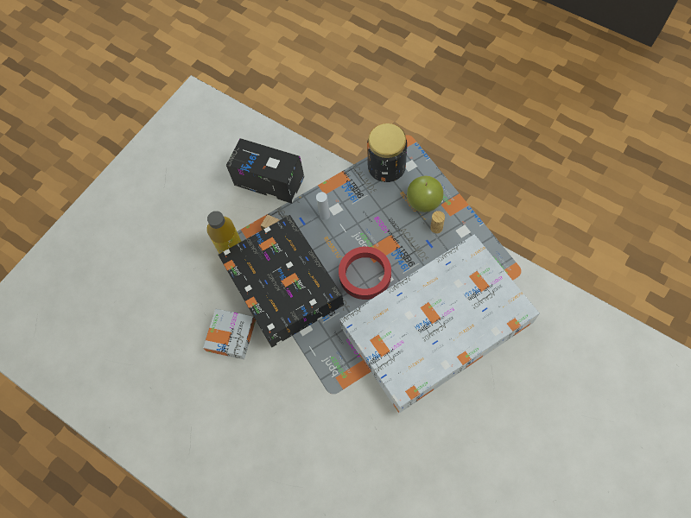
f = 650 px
Query: Say whether the jar at (387, 152) is located less than 0.5 m from the camera that shot this.
Result: no
Query: distance from camera to the bottle at (222, 231)? [m]
Result: around 1.22 m
Query: Check whether the distance from the camera to the cylinder at (437, 222) is below 2 m.
Result: yes
Query: the box at (437, 322) vs the surface at (390, 103), which is further away
Result: the surface at (390, 103)
Query: How much is the distance from the jar at (387, 152) to the box at (437, 322)? [m]
Result: around 0.34 m
